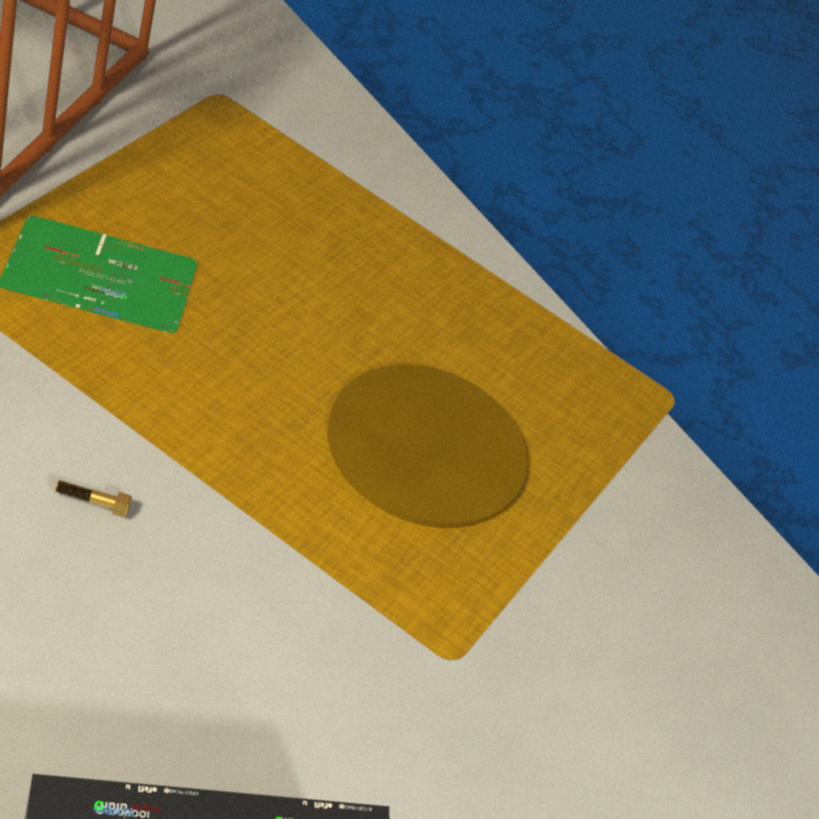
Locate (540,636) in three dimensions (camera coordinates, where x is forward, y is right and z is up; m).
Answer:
(0.670, 0.057, -0.099)

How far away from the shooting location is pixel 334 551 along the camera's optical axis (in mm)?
670

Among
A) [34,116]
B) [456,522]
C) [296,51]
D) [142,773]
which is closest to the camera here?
[142,773]

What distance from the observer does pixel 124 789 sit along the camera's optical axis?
0.494 m

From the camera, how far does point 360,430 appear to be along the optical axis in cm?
71.6

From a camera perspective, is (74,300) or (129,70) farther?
(129,70)

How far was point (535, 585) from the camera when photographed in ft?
2.256

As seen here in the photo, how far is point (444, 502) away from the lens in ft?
2.297

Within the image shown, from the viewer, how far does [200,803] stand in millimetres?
498

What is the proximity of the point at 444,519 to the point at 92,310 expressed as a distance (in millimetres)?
194

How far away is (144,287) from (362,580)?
190mm

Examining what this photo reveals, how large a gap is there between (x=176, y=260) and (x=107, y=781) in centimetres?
33.2

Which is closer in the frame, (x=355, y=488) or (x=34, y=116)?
(x=355, y=488)

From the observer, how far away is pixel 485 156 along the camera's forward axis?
2188 mm

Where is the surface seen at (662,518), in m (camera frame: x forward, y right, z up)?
(0.736, 0.122, -0.052)

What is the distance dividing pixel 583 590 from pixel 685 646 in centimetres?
5.2

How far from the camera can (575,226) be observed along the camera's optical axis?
2136 mm
